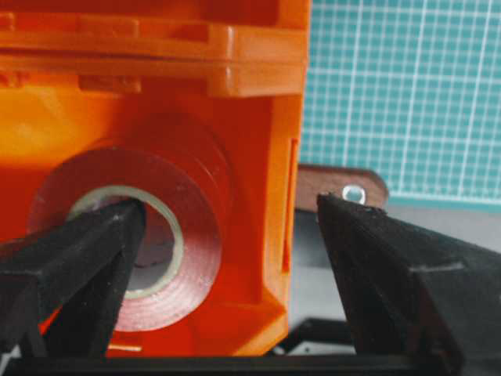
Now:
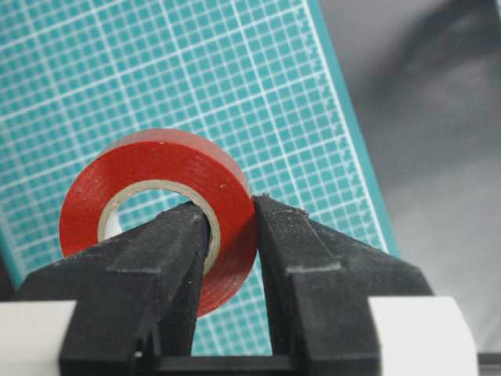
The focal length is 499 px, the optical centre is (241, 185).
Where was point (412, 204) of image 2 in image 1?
out of view
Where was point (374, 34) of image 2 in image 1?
out of view
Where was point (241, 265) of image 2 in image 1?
moved
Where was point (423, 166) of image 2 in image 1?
out of view
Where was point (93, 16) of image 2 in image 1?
out of view
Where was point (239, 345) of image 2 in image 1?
[430, 177]
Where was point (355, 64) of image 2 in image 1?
out of view
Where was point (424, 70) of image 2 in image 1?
out of view
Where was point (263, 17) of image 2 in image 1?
out of view
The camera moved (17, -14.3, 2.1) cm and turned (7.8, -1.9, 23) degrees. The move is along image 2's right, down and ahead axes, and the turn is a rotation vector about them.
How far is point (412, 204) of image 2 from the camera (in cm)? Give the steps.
In image 1: out of view, so can't triangulate
Depth ≈ 37.5 cm
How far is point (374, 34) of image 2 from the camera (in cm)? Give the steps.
In image 1: out of view, so can't triangulate
Depth ≈ 36.0 cm
